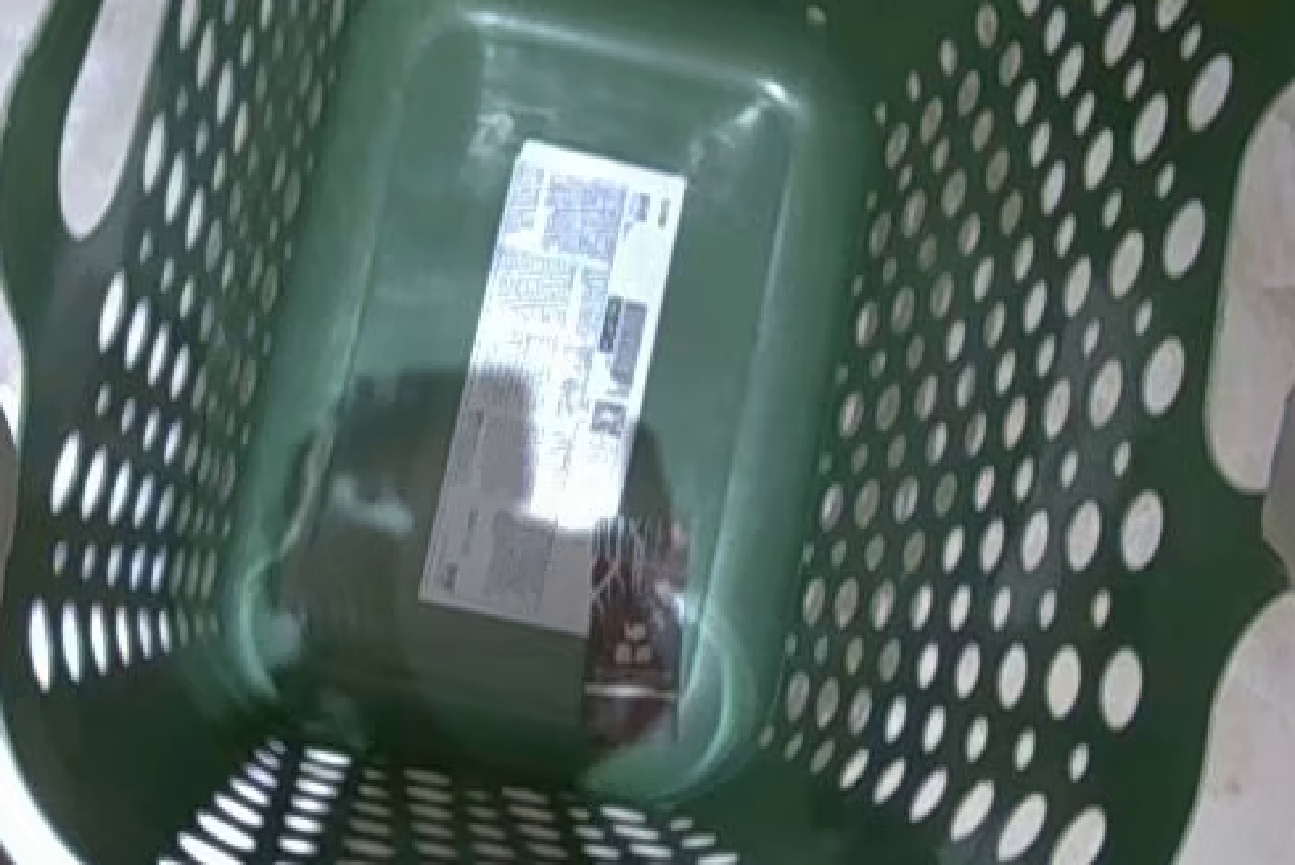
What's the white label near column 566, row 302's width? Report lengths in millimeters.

72 mm

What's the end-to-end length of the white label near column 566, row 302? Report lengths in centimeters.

19.3 cm

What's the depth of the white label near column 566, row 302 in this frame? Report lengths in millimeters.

702 mm

